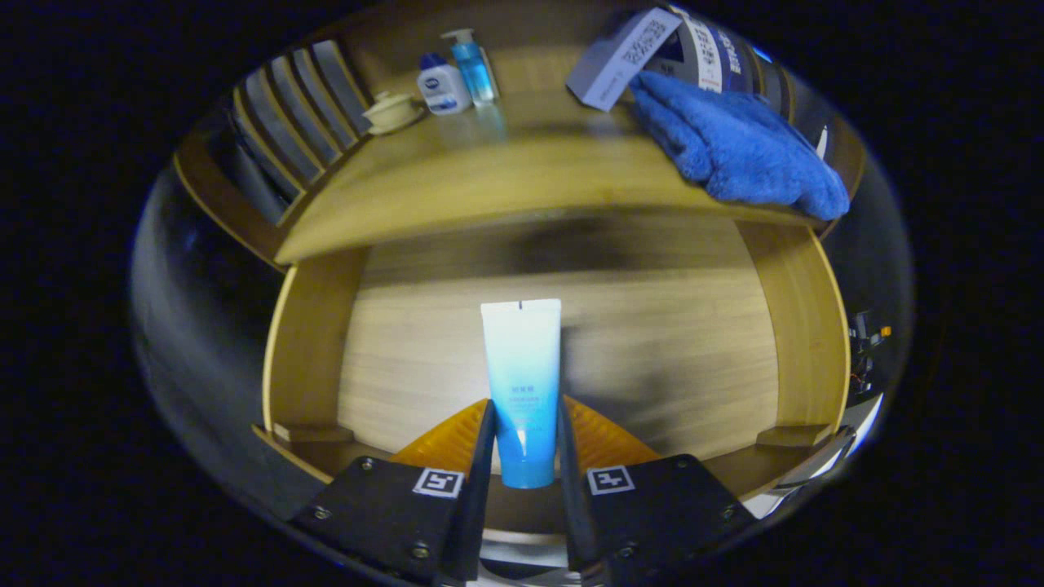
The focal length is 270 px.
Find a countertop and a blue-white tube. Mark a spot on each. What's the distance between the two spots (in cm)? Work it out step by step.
Countertop: pixel (489, 175), depth ≈ 17.8 cm
Blue-white tube: pixel (522, 374), depth ≈ 12.7 cm
Offset in the image plane ≈ 15.3 cm
Depth offset = 17.8 - 12.7 = 5.1 cm
Distance = √(offset in the image plane² + depth offset²) = √(15.3² + 5.1²) = 16.1 cm
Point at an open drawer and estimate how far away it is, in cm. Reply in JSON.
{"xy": [652, 358], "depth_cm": 23.0}
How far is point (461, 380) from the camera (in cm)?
24.5
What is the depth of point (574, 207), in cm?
15.4
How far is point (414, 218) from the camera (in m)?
0.17
